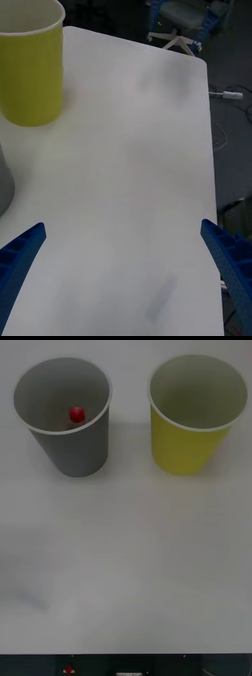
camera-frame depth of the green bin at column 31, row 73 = 39.6 centimetres
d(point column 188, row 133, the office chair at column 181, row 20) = 200.3 centimetres
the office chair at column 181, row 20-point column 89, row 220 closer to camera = point column 89, row 220
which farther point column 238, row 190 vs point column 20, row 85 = point column 238, row 190
